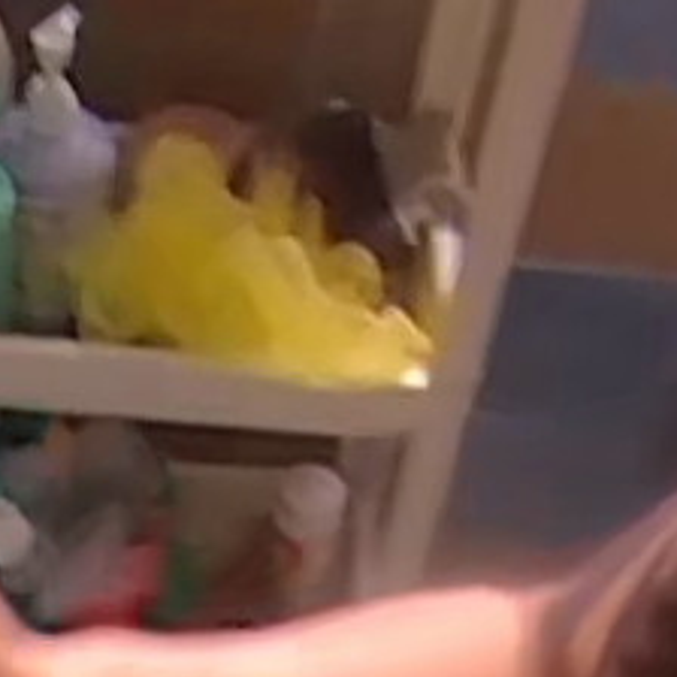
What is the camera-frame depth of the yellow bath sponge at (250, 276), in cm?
94.0
